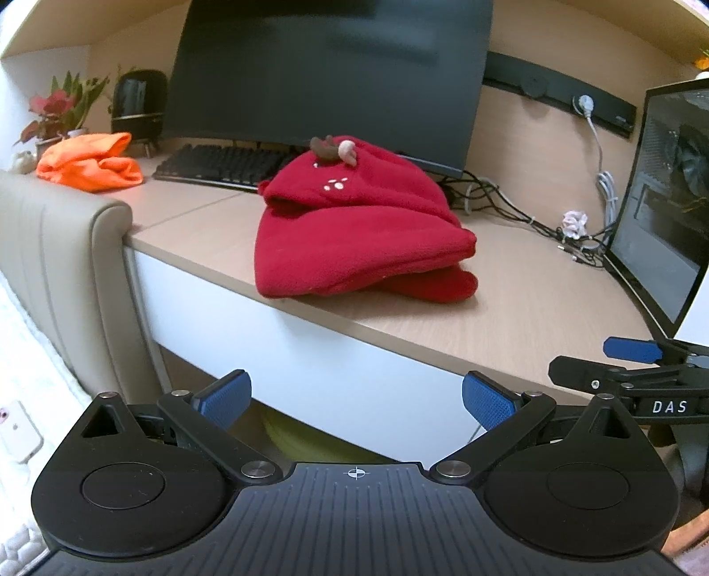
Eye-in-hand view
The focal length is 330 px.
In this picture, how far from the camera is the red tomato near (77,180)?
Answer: No red tomato in view, so I can't say.
how far is it the point at (520,382) to the point at (235,255)
Answer: They're about 31.2 cm apart.
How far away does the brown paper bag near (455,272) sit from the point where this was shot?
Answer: I can't answer that: there isn't a brown paper bag in the photo.
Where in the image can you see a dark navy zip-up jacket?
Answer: I can't tell, because I don't see any dark navy zip-up jacket.
How far off is the point at (535,333) from whoever took this picture?
Answer: The camera is 30.8 cm from the point at (535,333).
Which is farther away in this picture, the red fleece garment near (355,231) or the point at (621,423)?
Answer: That would be the red fleece garment near (355,231).
